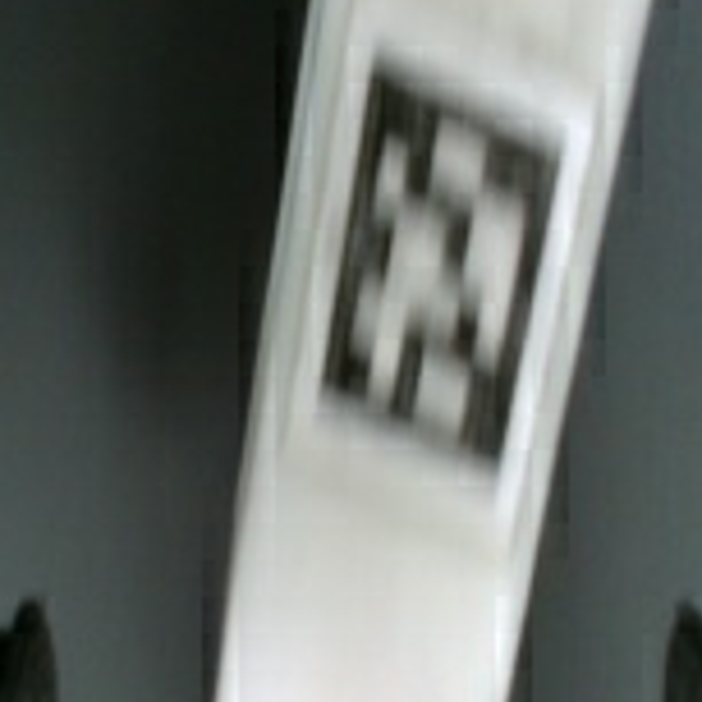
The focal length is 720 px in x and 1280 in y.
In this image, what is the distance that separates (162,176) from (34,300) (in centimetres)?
2.1

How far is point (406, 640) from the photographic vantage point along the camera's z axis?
0.08 metres

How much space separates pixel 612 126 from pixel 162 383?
0.07 m

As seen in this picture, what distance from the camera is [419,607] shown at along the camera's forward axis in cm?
7.9

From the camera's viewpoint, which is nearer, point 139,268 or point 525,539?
point 525,539

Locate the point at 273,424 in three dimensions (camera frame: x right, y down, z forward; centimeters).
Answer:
(-0.8, 0.4, 7.6)

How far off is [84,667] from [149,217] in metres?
0.04

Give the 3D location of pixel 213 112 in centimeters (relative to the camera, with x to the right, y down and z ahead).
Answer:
(-1.9, -1.9, 10.0)

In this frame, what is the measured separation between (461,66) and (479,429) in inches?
0.84

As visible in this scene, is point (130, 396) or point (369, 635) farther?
point (130, 396)

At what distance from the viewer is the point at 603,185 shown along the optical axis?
0.07 meters

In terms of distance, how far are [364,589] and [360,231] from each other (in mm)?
22

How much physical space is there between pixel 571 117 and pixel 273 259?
1.80 inches

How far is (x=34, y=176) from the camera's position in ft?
0.33

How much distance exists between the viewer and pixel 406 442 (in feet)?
0.25

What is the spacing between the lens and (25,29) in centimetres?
9.6

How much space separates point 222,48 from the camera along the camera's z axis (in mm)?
98

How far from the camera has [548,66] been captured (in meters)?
0.07

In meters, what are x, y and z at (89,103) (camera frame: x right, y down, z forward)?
(-0.036, -0.019, 0.098)

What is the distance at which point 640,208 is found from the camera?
10.6cm

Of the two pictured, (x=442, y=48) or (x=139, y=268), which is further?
(x=139, y=268)
